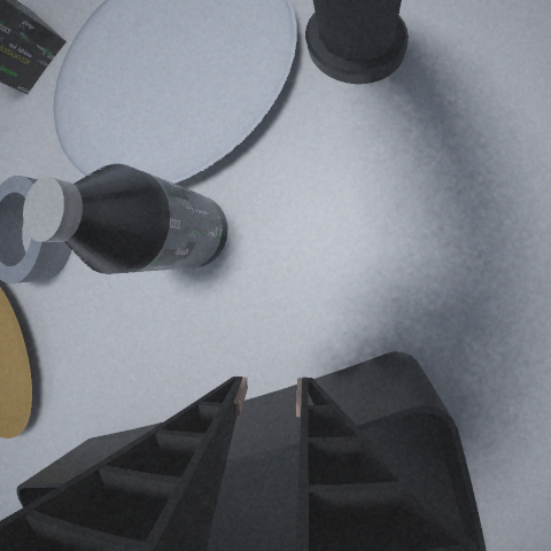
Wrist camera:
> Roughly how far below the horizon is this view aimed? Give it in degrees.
78
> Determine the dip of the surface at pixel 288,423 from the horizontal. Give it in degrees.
90
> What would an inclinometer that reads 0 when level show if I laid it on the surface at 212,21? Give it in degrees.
0
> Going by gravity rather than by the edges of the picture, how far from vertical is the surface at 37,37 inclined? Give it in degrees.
0
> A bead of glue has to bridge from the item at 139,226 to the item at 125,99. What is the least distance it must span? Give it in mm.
8
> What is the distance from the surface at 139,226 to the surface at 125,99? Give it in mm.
220
